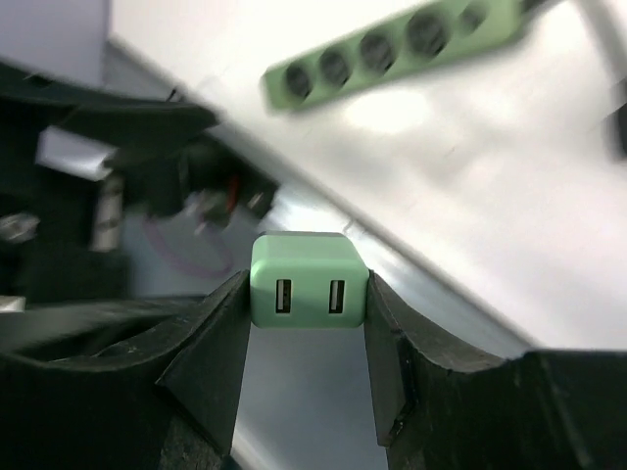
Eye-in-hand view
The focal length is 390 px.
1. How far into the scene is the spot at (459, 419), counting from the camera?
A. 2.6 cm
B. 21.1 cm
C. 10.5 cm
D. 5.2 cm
D
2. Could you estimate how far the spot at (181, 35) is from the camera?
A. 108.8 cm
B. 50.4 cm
B
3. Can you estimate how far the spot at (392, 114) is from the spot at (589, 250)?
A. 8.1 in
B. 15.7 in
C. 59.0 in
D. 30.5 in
A
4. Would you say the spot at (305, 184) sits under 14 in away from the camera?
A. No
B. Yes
A
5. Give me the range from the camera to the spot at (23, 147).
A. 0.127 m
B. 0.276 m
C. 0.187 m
C
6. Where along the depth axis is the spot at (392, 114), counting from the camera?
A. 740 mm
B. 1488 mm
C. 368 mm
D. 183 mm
C
